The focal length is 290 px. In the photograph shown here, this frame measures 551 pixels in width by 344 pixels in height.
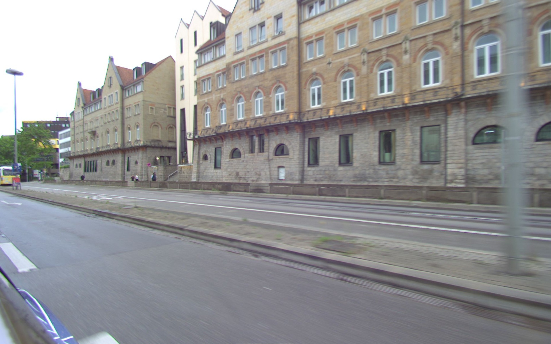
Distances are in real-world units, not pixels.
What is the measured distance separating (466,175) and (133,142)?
45189mm

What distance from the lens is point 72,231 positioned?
27.3 ft

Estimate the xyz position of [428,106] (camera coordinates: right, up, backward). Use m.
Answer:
(9.58, 3.84, -17.40)

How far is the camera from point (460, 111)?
55.0ft

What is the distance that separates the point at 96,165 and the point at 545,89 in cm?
6559

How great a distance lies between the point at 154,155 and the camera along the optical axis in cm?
4495

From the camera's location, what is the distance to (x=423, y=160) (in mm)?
18302

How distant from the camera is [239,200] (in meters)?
19.3

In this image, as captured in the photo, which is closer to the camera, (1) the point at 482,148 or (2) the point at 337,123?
(1) the point at 482,148

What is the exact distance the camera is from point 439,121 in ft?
57.8

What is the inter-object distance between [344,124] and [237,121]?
1194 centimetres

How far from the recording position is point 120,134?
48515 mm

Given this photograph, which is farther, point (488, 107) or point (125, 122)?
point (125, 122)

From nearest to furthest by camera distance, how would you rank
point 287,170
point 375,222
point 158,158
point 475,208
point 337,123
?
1. point 375,222
2. point 475,208
3. point 337,123
4. point 287,170
5. point 158,158

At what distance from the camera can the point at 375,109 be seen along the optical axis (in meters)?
20.4

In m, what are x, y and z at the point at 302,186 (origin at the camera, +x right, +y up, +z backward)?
(2.12, -1.00, -19.57)

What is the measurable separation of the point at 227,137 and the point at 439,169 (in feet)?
64.5

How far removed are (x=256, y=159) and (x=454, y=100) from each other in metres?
16.1

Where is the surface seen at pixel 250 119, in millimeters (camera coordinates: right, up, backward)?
(-2032, 4931, -27919)

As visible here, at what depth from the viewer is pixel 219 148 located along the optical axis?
31.7 metres

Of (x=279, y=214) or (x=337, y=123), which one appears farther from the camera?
(x=337, y=123)

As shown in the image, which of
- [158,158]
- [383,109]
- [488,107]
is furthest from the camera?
[158,158]

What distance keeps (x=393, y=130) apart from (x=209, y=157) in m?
20.4
